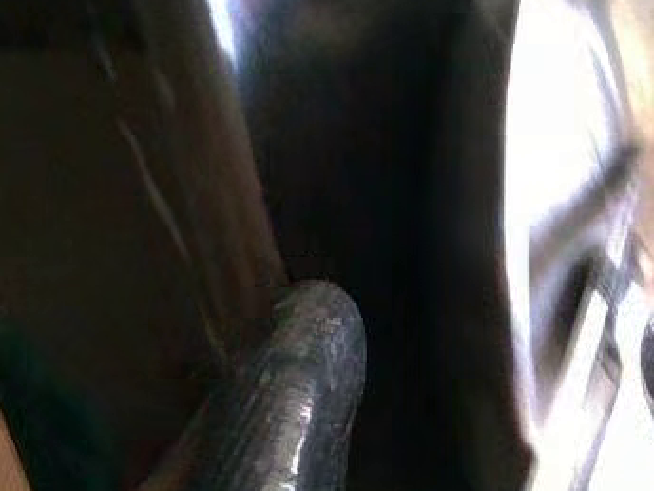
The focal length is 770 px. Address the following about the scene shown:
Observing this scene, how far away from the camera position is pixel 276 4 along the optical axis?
11.3cm

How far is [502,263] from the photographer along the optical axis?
10.9 centimetres

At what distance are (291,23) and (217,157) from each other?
0.026 meters

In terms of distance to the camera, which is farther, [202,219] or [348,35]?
[348,35]

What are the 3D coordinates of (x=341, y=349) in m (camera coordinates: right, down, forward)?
(0.002, 0.012, 0.083)

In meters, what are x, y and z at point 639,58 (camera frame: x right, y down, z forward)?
(0.093, -0.055, 0.217)

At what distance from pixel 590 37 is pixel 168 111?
13.8 cm

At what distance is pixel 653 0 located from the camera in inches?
8.01

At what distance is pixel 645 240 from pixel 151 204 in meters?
0.177

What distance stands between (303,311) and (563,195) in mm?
126

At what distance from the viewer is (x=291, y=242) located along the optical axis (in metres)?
0.111

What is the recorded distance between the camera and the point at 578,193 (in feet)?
0.658

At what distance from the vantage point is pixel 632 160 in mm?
228

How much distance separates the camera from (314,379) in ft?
0.240

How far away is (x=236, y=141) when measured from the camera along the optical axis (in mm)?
104

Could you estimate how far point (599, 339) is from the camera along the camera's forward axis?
16.8 centimetres

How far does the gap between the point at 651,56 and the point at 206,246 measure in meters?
0.169

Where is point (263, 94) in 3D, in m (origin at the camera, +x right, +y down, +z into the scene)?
(-0.009, -0.021, 0.109)

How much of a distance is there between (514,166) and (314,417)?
5.9 centimetres
